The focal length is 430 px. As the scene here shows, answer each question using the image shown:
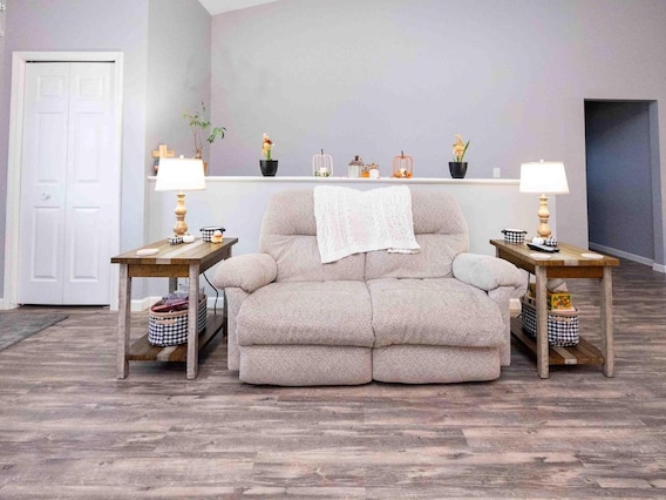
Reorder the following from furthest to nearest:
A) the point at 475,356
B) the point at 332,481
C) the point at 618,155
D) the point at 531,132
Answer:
1. the point at 618,155
2. the point at 531,132
3. the point at 475,356
4. the point at 332,481

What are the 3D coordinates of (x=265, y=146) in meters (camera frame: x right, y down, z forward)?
(-0.55, -0.85, 3.53)

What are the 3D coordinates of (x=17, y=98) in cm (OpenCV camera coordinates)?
(-259, -124, 353)

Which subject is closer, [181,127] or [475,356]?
[475,356]

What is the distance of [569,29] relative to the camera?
5.17 meters

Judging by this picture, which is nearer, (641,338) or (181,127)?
(641,338)

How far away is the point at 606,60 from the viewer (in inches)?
204

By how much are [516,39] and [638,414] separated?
15.8ft

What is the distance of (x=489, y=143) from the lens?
5.21 meters

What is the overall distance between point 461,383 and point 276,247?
127 centimetres

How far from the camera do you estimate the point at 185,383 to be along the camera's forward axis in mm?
2111

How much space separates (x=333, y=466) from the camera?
142cm

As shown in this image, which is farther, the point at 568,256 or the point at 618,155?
the point at 618,155

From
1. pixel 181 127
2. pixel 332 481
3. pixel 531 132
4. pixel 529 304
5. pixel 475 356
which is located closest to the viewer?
pixel 332 481

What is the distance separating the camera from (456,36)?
17.0 ft

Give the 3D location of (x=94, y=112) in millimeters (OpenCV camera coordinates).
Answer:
(-1994, -1151, 3595)

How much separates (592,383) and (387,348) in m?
1.03

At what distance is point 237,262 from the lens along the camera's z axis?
2.15 m

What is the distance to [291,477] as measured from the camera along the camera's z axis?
1.36 m

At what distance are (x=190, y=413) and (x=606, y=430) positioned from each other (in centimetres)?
165

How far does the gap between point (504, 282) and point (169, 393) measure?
166cm

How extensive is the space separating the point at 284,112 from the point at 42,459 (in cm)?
452

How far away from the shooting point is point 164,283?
370cm
